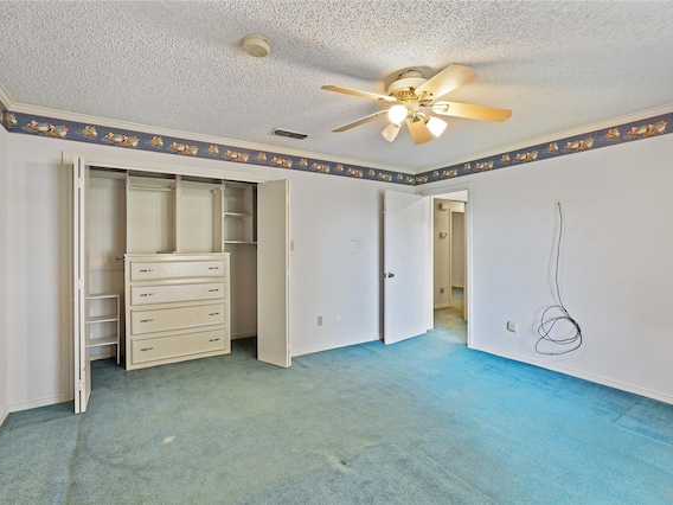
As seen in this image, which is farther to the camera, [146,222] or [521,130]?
[146,222]

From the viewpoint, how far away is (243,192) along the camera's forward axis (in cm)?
491

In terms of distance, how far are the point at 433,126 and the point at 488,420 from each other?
7.18ft

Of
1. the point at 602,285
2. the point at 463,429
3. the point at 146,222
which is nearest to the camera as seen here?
the point at 463,429

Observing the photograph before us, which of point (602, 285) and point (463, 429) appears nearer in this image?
point (463, 429)

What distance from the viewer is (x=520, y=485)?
1871 mm

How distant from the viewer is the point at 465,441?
90.3 inches

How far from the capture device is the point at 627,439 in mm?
2309

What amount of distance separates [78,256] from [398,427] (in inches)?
108

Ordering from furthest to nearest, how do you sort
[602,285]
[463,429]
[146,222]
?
[146,222]
[602,285]
[463,429]

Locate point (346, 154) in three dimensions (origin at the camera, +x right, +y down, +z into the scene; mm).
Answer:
(127, -1223, 4335)

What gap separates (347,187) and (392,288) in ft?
4.86

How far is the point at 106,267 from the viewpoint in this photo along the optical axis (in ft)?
13.4

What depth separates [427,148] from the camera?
4.03 metres

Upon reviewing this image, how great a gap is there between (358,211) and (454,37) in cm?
292

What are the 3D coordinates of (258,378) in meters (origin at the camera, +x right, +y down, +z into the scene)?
(-0.76, 1.24, 3.43)

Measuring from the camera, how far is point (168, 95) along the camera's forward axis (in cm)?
264

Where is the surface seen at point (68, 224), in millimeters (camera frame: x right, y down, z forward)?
(-2302, -239, 3007)

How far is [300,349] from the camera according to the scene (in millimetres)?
4210

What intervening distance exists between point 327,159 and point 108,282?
301 centimetres

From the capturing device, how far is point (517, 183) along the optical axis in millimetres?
3907

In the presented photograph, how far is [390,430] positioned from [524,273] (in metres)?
2.47

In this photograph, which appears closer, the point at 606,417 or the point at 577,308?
the point at 606,417
